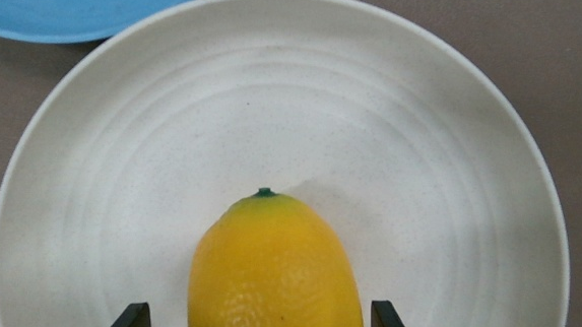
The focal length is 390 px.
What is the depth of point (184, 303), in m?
0.177
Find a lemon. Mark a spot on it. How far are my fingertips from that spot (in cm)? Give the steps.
Where the fingertips would meet: pixel (261, 310), depth ≈ 16.4 cm
Lemon: pixel (272, 306), depth ≈ 11.5 cm
Ahead = object depth - fingertip depth = 11.5 - 16.4 = -4.9 cm
Right of the fingertips ≈ 0.7 cm
Down from the fingertips ≈ -1.9 cm
Straight-line distance = √(ahead² + right² + down²) = √((-4.9)² + 0.7² + (-1.9)²) = 5.3 cm
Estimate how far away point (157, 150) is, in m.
0.168
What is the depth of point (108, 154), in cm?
16.4
